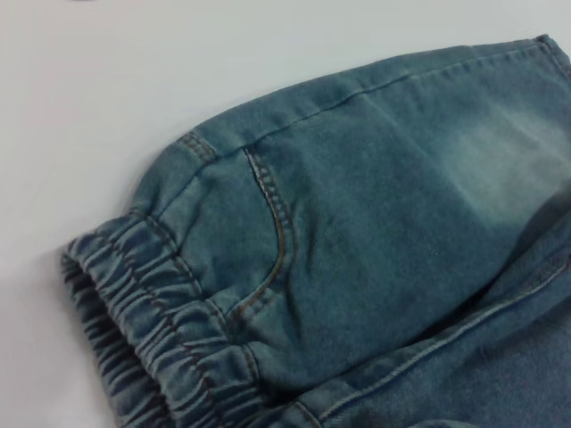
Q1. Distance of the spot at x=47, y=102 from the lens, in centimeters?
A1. 31 centimeters

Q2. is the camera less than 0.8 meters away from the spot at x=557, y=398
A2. yes

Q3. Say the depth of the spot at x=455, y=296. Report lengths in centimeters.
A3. 35 centimeters

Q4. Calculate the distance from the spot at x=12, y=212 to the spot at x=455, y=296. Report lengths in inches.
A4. 10 inches

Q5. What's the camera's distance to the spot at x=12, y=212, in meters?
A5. 0.28 meters

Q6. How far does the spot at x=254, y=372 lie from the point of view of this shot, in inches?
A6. 11 inches

